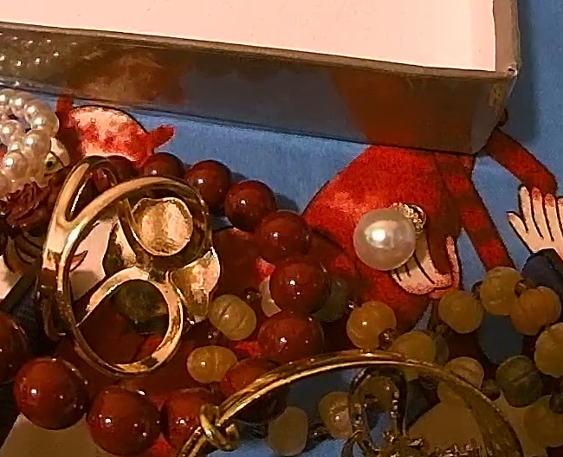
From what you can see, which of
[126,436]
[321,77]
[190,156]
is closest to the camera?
[126,436]

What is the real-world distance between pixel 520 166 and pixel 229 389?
0.09m

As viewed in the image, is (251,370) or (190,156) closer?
(251,370)

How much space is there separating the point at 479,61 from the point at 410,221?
55 mm

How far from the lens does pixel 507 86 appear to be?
4.03 inches

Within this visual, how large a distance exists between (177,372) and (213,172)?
4.4 cm

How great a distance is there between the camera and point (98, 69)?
122mm

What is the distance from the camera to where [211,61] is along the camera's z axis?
0.11 m

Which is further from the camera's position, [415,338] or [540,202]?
[540,202]

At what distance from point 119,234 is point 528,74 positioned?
0.392 feet

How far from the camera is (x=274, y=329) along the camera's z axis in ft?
0.32

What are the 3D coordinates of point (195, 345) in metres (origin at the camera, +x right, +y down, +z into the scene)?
(-0.018, 0.025, 0.110)

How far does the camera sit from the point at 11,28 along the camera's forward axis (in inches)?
4.45

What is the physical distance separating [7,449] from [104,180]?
66 millimetres

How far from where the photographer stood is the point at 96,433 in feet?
0.27

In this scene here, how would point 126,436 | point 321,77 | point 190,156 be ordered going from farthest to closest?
point 190,156
point 321,77
point 126,436

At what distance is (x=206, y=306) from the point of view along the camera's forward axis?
108mm

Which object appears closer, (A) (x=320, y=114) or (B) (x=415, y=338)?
(B) (x=415, y=338)

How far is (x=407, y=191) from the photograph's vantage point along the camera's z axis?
4.95 inches

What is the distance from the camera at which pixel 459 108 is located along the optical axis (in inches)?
4.35

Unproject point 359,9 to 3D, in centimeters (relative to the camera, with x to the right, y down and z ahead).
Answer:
(2.3, -6.5, 14.9)

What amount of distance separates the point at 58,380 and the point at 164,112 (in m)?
0.08

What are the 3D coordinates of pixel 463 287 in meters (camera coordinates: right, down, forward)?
(0.041, 0.015, 0.116)
